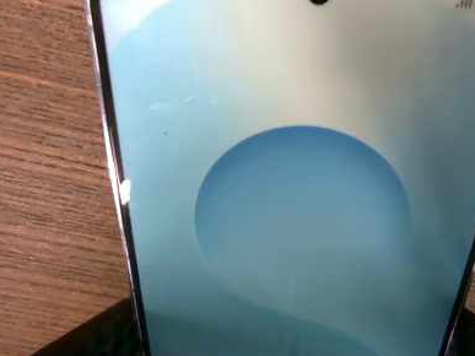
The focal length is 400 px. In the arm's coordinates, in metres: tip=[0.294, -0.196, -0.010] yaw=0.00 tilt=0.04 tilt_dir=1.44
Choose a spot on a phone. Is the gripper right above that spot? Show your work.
Phone: pixel (317, 82)
Where the gripper would land: (293, 322)
Gap right in the image ~ 0.004 m
Gap up in the image ~ 0.057 m
Image right, in the arm's axes = (cos(yaw), sin(yaw)) = (cos(0.00), sin(0.00)) = (1.000, 0.000)
Image up, in the arm's axes = (-sin(yaw), cos(yaw)) = (0.000, 1.000)
Move = gap right * image right + gap up * image up = 0.004 * (1.000, 0.000) + 0.057 * (0.000, 1.000) = (0.004, 0.057) m
New position = tip + move = (0.294, -0.196) + (0.004, 0.057) = (0.298, -0.139) m
Length of the move = sqrt(0.004**2 + 0.057**2) = 0.057 m
Lined up (within 0.02 m)? 0.057 >= 0.02, so no
